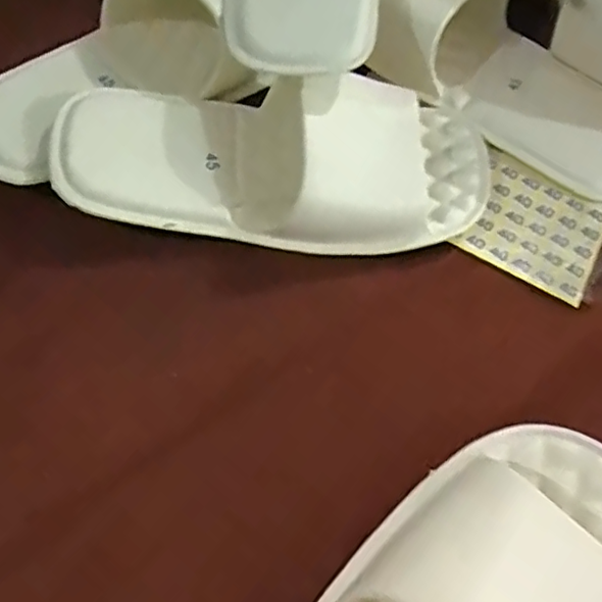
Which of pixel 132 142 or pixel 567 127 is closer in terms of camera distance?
pixel 132 142

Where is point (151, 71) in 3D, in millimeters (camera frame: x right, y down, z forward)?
(-85, -131, 356)

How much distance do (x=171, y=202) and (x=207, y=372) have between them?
86 millimetres

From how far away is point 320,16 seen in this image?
31.6 centimetres

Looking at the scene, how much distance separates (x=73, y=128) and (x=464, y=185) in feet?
0.689

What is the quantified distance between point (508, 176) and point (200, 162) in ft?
0.598

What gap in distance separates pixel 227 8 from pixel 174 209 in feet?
0.354

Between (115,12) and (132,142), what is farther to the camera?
(115,12)

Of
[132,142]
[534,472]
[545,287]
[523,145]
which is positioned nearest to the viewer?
[534,472]

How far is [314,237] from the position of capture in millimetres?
318

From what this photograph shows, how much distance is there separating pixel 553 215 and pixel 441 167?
0.237 feet

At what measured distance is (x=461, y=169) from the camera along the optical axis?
1.165 ft

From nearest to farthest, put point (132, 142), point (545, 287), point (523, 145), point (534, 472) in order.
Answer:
point (534, 472) < point (132, 142) < point (545, 287) < point (523, 145)

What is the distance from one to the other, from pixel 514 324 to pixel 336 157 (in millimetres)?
131

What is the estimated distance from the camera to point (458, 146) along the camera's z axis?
0.359 metres

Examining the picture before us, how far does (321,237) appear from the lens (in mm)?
319

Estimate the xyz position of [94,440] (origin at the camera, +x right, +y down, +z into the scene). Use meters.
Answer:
(-0.097, 0.066, 0.293)

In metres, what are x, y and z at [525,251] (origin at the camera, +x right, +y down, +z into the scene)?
(0.126, -0.028, 0.350)

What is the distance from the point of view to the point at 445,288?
0.338 metres

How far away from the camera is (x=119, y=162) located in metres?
0.304

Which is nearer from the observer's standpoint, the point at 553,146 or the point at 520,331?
the point at 520,331

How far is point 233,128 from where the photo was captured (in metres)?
0.340

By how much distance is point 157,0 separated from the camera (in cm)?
36.9
